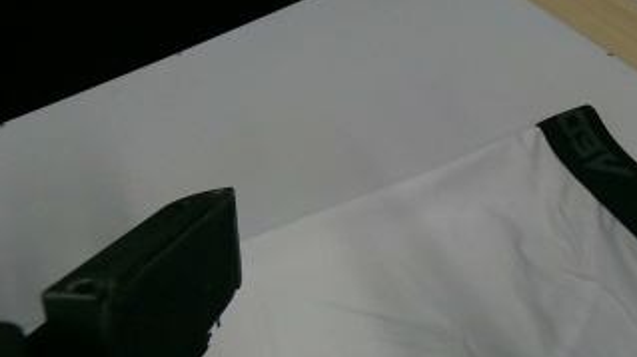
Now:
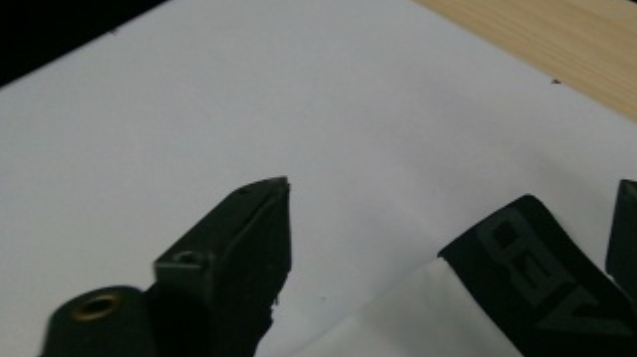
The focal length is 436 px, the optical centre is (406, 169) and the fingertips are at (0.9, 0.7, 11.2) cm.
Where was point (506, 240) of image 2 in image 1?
[572, 124]
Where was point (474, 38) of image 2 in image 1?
[560, 22]
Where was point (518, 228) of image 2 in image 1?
[580, 118]
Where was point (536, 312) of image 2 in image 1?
[584, 160]
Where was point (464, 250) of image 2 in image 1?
[549, 125]
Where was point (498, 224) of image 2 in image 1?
[569, 115]
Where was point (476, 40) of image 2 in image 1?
[561, 24]
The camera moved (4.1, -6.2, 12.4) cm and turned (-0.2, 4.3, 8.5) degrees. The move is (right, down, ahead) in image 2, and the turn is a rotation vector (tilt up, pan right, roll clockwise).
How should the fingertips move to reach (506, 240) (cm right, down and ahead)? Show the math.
Same point in image 1: (572, 124)
Lens distortion: small
Without the rotation = (572, 124) rotated by (0.2, -4.3, -8.5) degrees = (527, 103)
Parallax in y = 103 - 240 = -137 px
Pixels from centre = 103 - 169 = -66 px
Depth = (focal length * move down - pixels from centre * move ahead) / parallax = (436 * (-6.2) - (-66) * 12.4) / (-137) = (-2703.2 - (-818.4)) / (-137) = -1884.8 / (-137) = 13.8 cm
Right of the camera = (x - centre x) * depth / focal length = (506 - 406) * 13.8 / 436 = 3.2 cm
Down from the camera = (y - centre y) * depth / focal length = (240 - 169) * 13.8 / 436 = 2.2 cm
Offset = (right, down, depth) - fingertips = (3.2, 2.2, 13.8) - (0.9, 0.7, 11.2) = (2.3, 1.5, 2.6) cm
Between the fingers? no
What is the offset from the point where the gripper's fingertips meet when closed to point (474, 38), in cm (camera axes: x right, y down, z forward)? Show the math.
Same point in image 1: (560, 22)
Lens distortion: small
Without the rotation = (560, 22) rotated by (0.2, -4.3, -8.5) degrees = (502, 5)
Parallax in y = 5 - 38 = -33 px
Pixels from centre = 5 - 169 = -164 px
Depth = (focal length * move down - pixels from centre * move ahead) / parallax = (436 * (-6.2) - (-164) * 12.4) / (-33) = (-2703.2 - (-2033.6)) / (-33) = -669.6 / (-33) = 20.3 cm
Right of the camera = (x - centre x) * depth / focal length = (474 - 406) * 20.3 / 436 = 3.2 cm
Down from the camera = (y - centre y) * depth / focal length = (38 - 169) * 20.3 / 436 = -6.1 cm
Offset = (right, down, depth) - fingertips = (3.2, -6.1, 20.3) - (0.9, 0.7, 11.2) = (2.3, -6.8, 9.1) cm
Between the fingers? no
